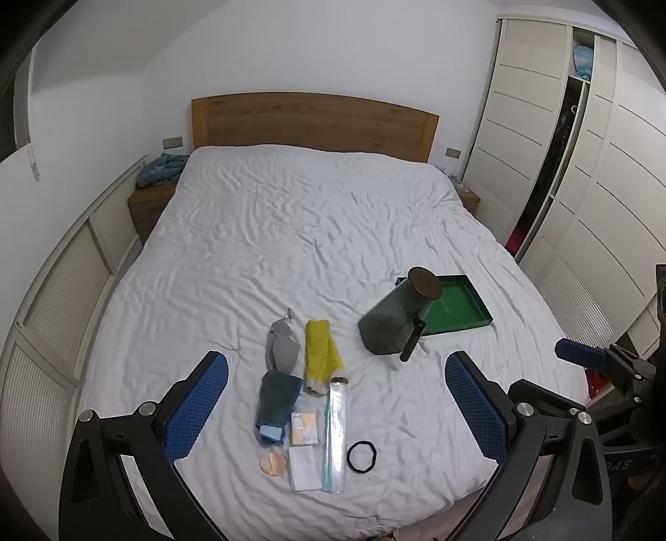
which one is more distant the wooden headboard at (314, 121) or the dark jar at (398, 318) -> The wooden headboard, I'd say.
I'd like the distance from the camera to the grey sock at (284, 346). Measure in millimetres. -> 610 millimetres.
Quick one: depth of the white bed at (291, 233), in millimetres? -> 953 millimetres.
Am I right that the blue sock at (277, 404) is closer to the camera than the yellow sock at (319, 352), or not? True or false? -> True
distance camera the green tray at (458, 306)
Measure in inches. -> Roughly 32.0 inches.
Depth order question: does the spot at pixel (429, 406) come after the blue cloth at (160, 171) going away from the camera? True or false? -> False
